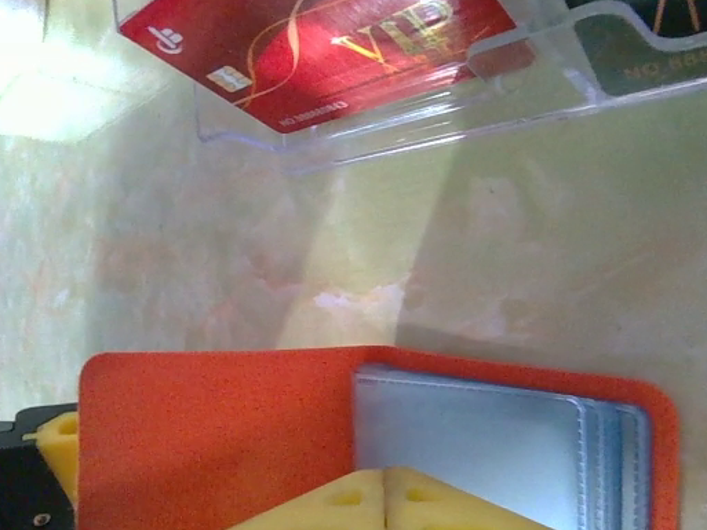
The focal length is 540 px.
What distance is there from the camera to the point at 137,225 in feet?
0.82

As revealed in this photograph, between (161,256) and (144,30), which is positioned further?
(161,256)

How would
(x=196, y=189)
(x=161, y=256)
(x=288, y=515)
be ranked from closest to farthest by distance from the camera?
1. (x=288, y=515)
2. (x=196, y=189)
3. (x=161, y=256)

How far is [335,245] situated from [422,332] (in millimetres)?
39

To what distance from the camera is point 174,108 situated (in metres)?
0.23

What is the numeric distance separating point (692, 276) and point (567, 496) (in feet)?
0.16

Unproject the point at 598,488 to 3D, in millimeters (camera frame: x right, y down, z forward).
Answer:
(48, 44, 102)

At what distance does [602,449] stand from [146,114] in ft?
0.73

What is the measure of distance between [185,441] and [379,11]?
0.11 m

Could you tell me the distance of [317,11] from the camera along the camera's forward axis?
11.2cm

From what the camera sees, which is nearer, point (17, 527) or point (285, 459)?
point (285, 459)

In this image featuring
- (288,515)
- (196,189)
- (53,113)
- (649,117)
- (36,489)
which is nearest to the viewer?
(288,515)

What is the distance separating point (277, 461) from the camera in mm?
136

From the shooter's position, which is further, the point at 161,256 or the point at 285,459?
the point at 161,256

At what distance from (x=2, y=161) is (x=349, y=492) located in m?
0.43

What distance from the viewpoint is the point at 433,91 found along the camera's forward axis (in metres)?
0.13

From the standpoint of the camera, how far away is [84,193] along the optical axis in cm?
29.5

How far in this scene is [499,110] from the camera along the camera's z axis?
0.12 m

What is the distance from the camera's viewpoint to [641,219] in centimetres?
10.0

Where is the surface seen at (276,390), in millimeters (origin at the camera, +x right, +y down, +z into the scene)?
(-20, 32, 138)

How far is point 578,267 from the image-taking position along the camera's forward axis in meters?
0.11

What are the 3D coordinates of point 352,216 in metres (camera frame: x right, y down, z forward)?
(0.000, -0.014, 0.154)

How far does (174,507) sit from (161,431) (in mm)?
18
